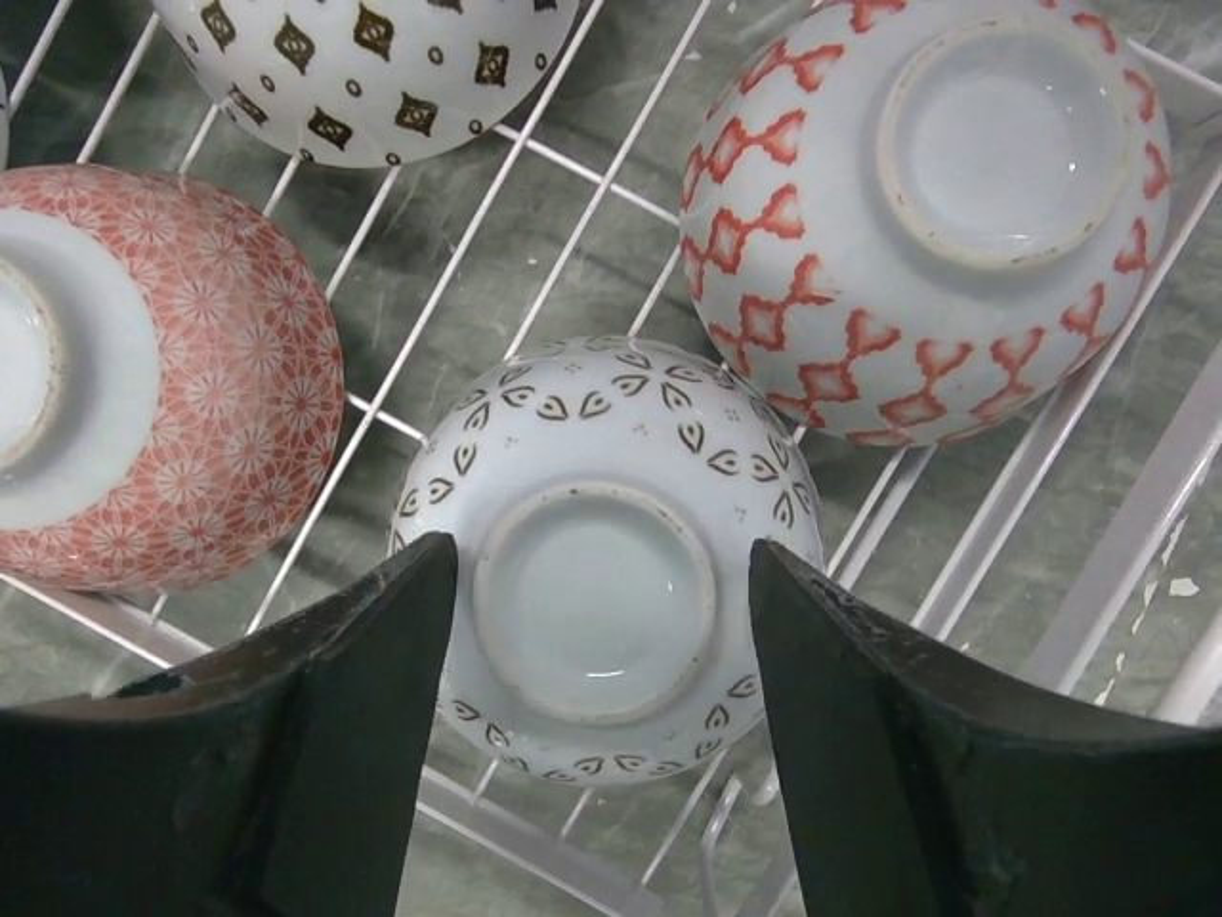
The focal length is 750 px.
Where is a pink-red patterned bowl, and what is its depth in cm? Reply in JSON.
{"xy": [172, 367], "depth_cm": 16.0}
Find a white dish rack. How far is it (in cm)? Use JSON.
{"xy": [1152, 511], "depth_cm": 13.8}
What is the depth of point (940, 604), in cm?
22.5
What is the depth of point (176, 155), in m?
0.250
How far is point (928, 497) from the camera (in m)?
0.243
